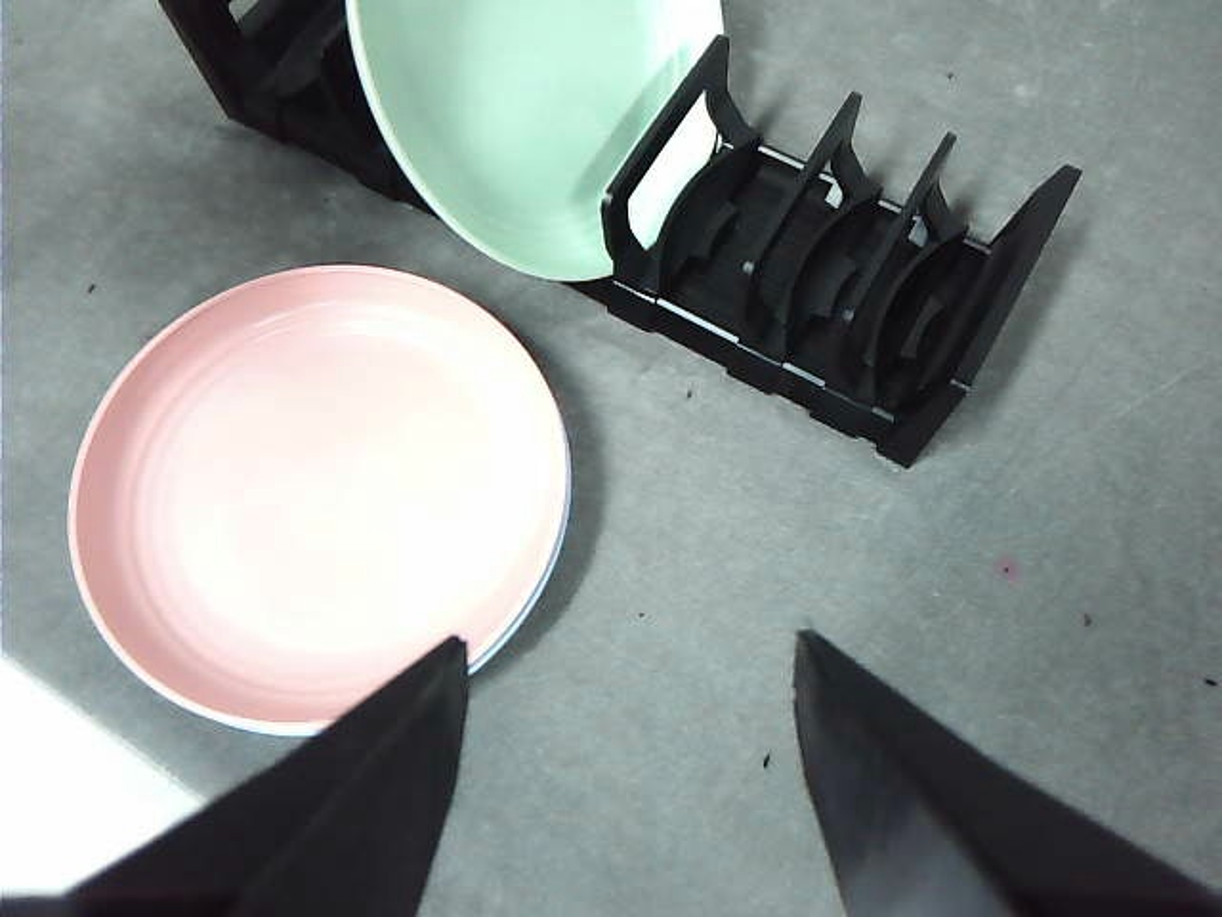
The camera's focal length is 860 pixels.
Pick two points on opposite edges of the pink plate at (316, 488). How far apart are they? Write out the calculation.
Real size ≈ 20.2 cm
Edges: (78, 584), (557, 402)
Size in the image = sqrt((557 - 78)^2 + (584 - 402)^2) = 512 px
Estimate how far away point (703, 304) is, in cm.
40.7
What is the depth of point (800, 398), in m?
0.395
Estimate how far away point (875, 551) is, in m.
0.376
